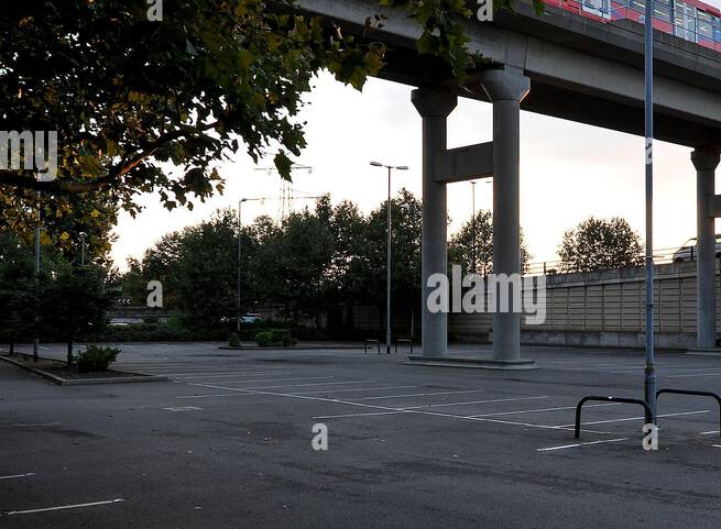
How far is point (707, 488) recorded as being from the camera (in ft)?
29.7

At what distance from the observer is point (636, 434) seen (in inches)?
530

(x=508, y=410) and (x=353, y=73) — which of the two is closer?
(x=353, y=73)

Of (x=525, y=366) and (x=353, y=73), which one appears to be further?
(x=525, y=366)

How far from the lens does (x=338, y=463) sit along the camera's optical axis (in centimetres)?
1142

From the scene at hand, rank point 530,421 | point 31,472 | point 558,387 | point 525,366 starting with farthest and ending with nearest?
point 525,366
point 558,387
point 530,421
point 31,472

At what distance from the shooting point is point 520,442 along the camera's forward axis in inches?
511

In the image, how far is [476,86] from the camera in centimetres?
3555

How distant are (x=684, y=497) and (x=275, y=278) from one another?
209 feet

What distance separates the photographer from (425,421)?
1611cm

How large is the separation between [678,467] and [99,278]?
83.1 feet

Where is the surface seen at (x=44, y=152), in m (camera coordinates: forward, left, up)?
(12.27, 4.21, 1.47)

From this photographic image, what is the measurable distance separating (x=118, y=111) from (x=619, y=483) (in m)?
7.97

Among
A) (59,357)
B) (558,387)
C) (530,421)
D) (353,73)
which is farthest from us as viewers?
(59,357)

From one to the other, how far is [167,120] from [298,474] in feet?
15.4

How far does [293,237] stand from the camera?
7197 centimetres

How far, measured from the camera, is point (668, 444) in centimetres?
1244

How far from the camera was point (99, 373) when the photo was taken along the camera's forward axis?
1140 inches

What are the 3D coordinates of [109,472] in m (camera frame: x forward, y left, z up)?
(11.04, 3.18, -2.69)

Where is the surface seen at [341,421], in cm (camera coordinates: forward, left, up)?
(1633, 35, -310)

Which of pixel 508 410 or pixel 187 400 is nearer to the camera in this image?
pixel 508 410

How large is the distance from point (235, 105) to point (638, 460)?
7291 mm

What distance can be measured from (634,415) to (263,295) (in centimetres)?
5641
